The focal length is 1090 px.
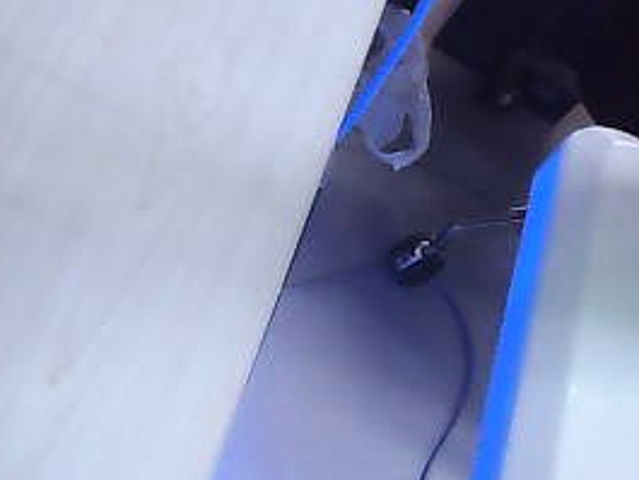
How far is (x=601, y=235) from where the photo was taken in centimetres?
45.1

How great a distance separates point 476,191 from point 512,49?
8.24 inches

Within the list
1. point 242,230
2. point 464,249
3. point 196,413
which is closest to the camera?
point 196,413

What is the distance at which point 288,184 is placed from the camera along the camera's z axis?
39.9cm

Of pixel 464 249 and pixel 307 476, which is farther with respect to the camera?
pixel 464 249

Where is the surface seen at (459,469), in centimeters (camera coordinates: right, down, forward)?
(16.1, 26.7, 130.0)

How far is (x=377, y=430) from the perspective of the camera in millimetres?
1280

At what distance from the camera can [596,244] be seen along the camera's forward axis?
0.45 meters

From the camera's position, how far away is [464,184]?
1.55m

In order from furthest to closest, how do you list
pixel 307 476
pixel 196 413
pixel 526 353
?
pixel 307 476, pixel 526 353, pixel 196 413

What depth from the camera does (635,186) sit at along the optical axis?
1.556 ft

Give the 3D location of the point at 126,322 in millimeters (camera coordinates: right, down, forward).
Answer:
(-61, 26, 341)

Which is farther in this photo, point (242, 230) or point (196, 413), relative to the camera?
point (242, 230)

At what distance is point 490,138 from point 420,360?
410mm

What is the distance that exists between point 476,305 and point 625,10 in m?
0.42

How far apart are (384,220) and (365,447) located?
326 millimetres

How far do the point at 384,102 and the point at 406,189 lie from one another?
0.598 ft

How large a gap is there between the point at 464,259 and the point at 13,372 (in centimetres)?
119.5

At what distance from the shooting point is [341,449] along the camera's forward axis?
49.04 inches

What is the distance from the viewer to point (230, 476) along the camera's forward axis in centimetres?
116.9

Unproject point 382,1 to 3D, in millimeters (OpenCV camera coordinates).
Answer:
(26, -101, 474)

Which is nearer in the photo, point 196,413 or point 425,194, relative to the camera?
point 196,413

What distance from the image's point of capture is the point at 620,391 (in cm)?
41.3
